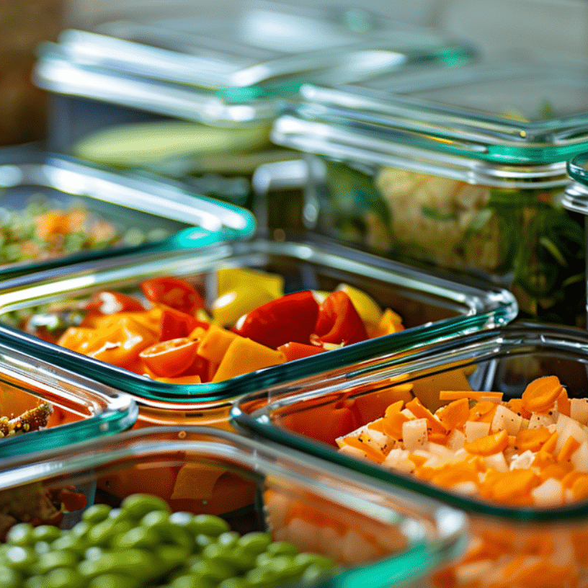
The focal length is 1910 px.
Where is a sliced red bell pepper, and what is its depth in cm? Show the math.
Position in the image: (281, 321)
Opposite edges: (237, 333), (357, 317)
Apparent span = √((357 − 237)² + (333 − 317)²) = 121 px
Actual span ≈ 4.4 cm
Distance = focal length × actual span ÷ apparent span = 1910 × 4.4 ÷ 121 = 69.5 cm
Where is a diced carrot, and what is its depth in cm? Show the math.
Position in the image: (468, 395)
Opposite edges: (440, 394), (501, 395)
Apparent span = √((501 − 440)² + (395 − 394)²) = 61 px
Actual span ≈ 2.1 cm
Distance = focal length × actual span ÷ apparent span = 1910 × 2.1 ÷ 61 = 65.8 cm
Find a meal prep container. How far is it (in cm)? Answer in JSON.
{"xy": [198, 268], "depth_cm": 77.1}
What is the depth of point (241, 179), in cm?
87.7
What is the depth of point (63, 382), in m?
0.64
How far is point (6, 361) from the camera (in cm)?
66.2
